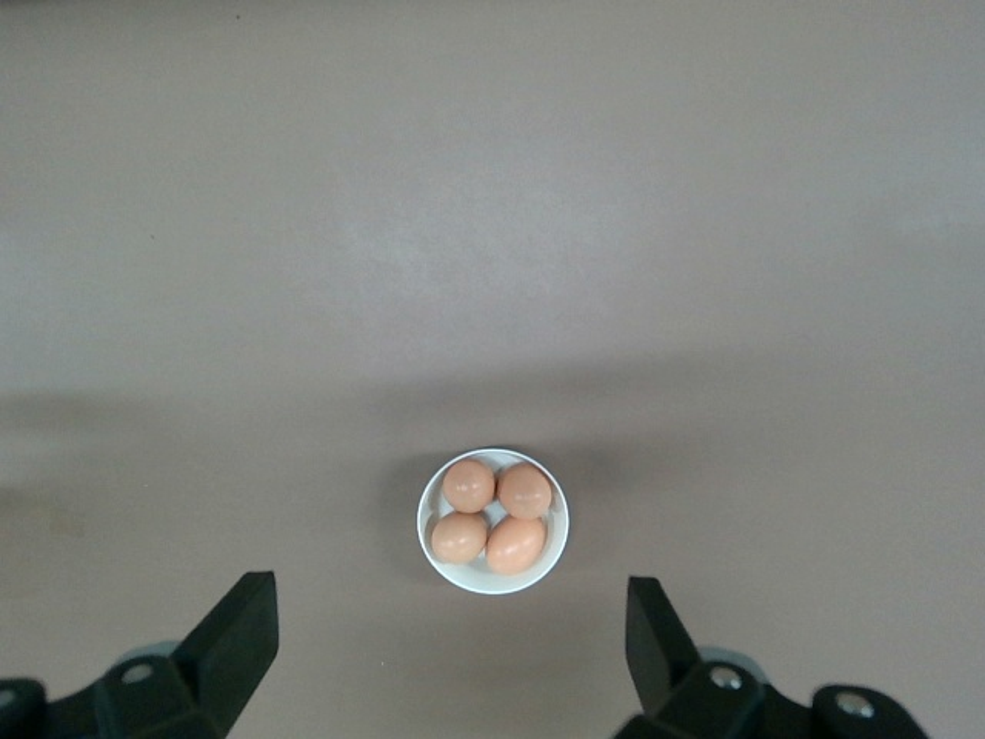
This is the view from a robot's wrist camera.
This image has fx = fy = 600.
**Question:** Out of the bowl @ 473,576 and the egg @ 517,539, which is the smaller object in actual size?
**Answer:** the egg

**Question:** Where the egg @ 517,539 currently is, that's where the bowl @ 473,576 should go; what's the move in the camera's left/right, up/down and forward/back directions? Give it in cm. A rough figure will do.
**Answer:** 4 cm to the right, then 4 cm up, then 2 cm back

